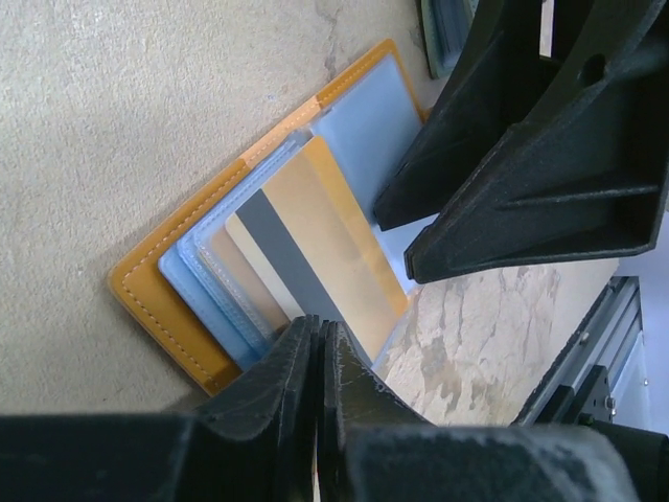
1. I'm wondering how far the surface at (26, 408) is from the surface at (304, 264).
86mm
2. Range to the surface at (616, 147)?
143mm
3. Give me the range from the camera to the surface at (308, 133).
164mm
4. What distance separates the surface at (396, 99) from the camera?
204mm
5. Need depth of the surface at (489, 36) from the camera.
167mm
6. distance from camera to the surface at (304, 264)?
156mm
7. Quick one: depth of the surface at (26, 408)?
107mm
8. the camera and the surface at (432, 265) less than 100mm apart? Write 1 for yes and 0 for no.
0
